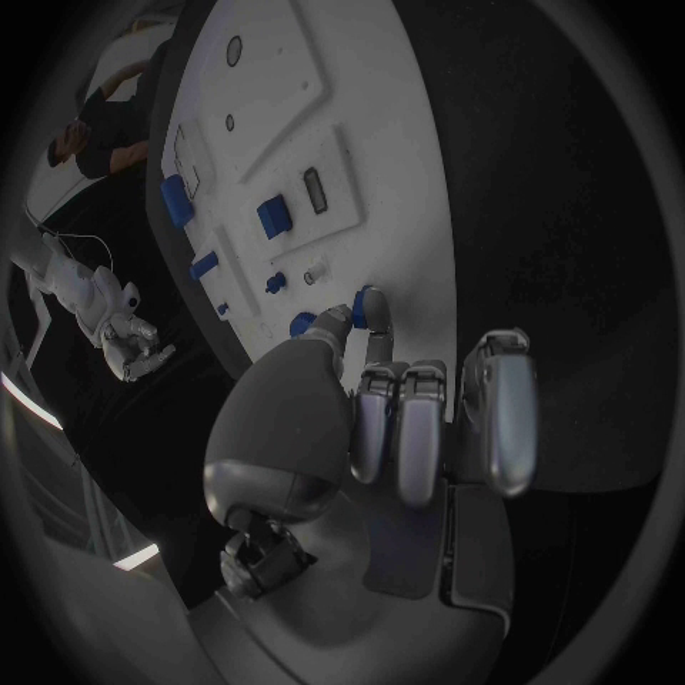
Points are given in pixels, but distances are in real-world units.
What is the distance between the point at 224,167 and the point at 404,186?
17.9 cm

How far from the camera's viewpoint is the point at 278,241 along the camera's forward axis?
155 millimetres

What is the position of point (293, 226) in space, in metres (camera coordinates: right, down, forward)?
(-0.040, -0.072, 0.137)

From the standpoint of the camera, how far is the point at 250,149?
11.2 centimetres

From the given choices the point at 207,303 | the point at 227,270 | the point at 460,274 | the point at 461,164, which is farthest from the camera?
the point at 207,303

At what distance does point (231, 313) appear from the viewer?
0.284m

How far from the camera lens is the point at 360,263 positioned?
13.6cm

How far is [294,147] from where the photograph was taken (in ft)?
0.351

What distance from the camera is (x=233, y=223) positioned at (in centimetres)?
18.5

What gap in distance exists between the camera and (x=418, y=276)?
117 millimetres

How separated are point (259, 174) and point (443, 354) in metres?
0.191

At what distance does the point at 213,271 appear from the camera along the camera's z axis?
245 mm

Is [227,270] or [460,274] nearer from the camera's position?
[460,274]

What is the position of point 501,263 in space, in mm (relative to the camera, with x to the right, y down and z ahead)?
(90, -37, 88)

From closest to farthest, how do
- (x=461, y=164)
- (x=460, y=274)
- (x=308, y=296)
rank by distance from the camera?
(x=461, y=164), (x=460, y=274), (x=308, y=296)

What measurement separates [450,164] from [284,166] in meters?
0.104

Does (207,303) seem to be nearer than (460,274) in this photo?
No

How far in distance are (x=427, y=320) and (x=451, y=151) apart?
8.8 centimetres

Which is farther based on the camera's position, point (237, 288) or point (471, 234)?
point (237, 288)

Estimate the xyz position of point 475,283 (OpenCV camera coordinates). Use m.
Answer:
(0.080, -0.030, 0.103)

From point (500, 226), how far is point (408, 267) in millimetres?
59

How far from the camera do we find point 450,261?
101 mm

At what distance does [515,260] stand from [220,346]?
0.666 meters
